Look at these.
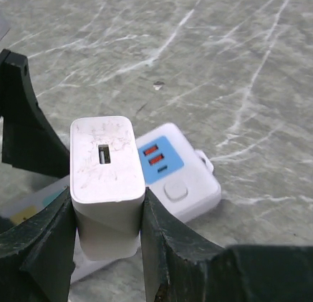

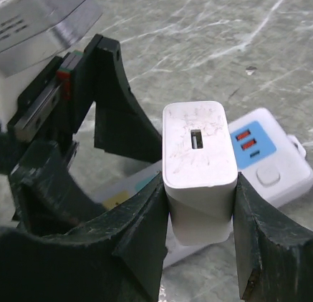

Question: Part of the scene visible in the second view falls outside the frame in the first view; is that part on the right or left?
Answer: Left.

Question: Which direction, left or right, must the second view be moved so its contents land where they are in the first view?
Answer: Left.

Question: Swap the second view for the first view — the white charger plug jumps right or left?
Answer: Left.

